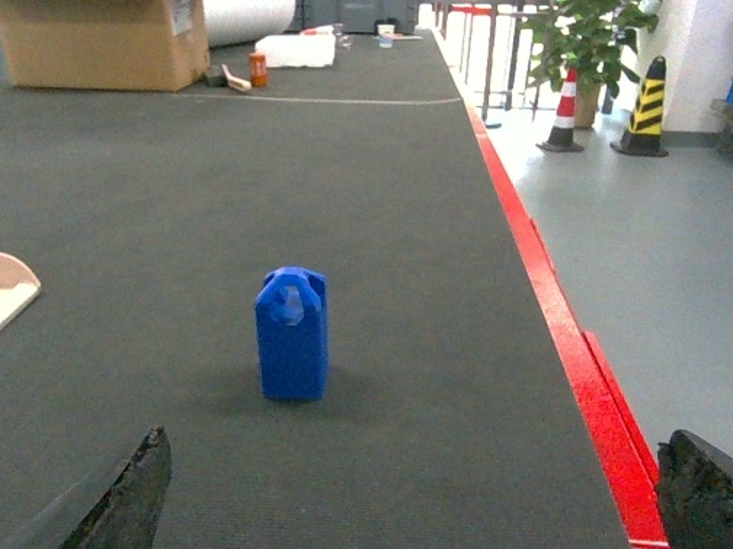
From the lens, the dark grey mat located at column 359, row 180 is about 882 millimetres away.
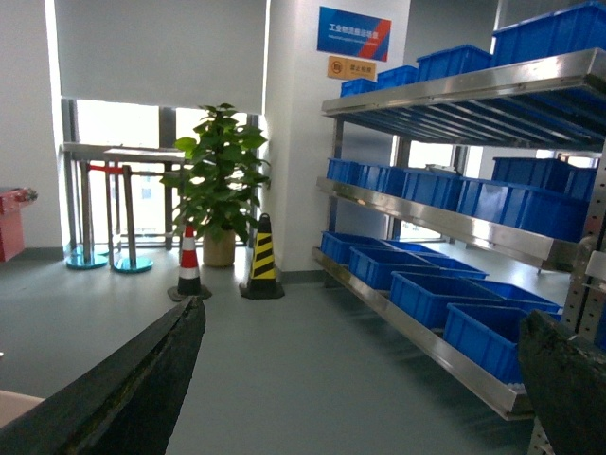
From the lens, the spot at column 389, row 301 is about 2054 millimetres away.
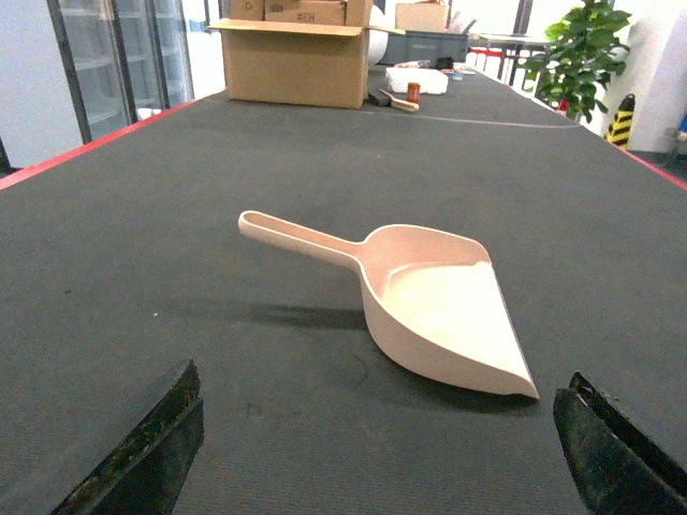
From the lens, the tray located at column 428, row 307 is about 460 millimetres away.
